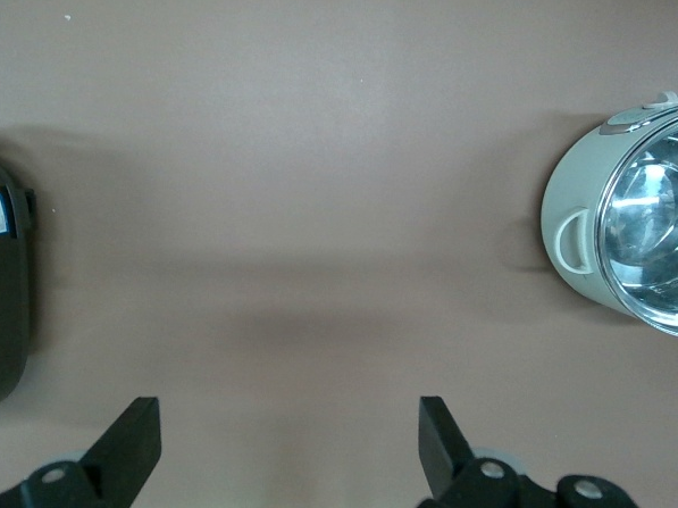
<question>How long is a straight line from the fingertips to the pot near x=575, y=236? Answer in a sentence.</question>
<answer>Distance from the claw tips to the pot near x=575, y=236 is estimated at 433 millimetres.</answer>
